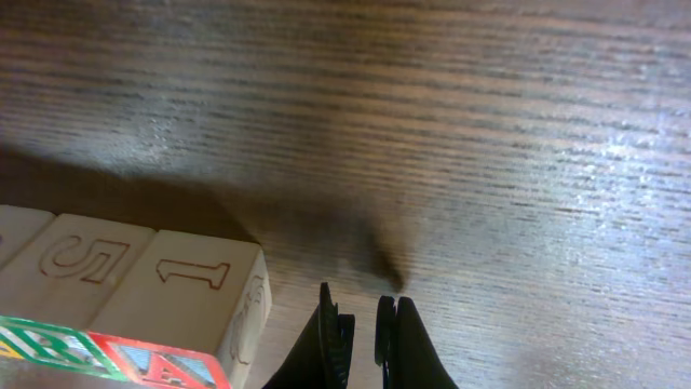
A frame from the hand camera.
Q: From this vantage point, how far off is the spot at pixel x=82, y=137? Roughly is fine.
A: 8 cm.
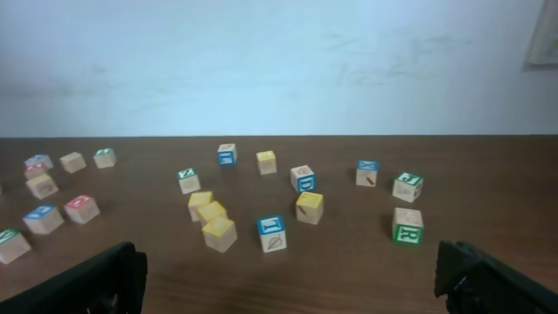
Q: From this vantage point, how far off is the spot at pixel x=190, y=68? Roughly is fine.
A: 62 cm.
